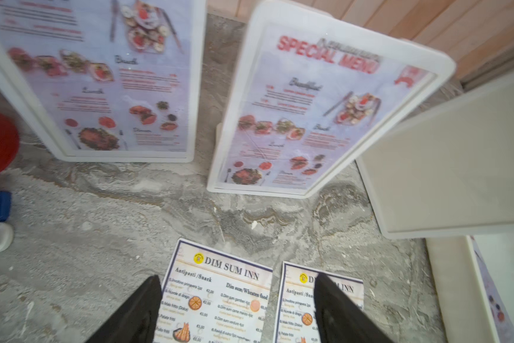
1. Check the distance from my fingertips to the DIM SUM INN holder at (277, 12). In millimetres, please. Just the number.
142
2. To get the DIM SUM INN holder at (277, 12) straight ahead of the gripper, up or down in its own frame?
up
